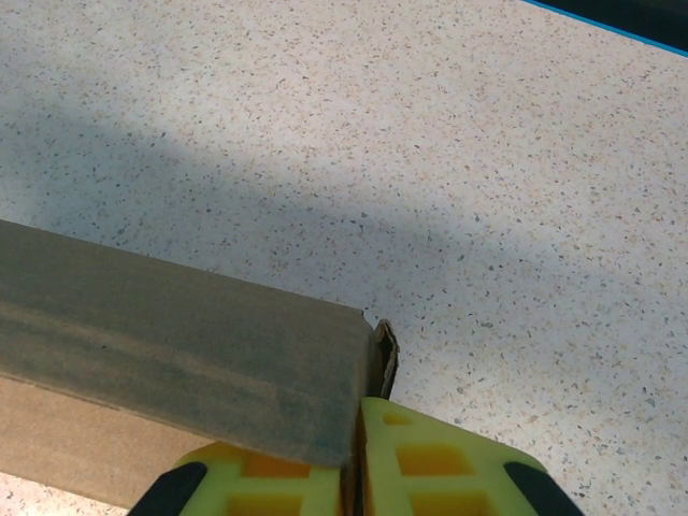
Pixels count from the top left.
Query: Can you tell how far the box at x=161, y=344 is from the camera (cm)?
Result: about 8.0 centimetres
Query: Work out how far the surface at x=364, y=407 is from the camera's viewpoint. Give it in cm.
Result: about 8.3 centimetres
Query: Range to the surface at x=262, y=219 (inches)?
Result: about 11.6 inches
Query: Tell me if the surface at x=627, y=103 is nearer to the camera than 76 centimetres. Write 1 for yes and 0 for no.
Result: 1
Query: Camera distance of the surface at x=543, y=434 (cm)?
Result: about 23.9 centimetres
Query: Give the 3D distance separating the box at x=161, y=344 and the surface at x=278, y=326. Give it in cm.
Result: about 2.3 centimetres
